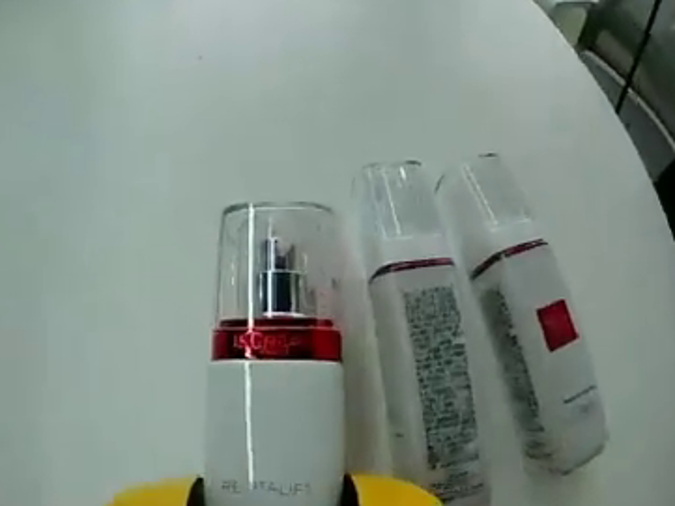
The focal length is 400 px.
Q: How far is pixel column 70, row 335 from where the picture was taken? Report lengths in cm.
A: It's 12.9 cm away.
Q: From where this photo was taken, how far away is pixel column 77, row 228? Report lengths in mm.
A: I'd estimate 147 mm.
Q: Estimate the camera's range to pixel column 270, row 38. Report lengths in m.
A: 0.201 m, roughly.
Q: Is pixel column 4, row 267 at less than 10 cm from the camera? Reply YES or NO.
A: NO
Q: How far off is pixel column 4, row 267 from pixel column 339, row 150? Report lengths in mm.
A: Close to 166 mm.
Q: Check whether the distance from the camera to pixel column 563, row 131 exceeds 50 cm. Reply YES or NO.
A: NO
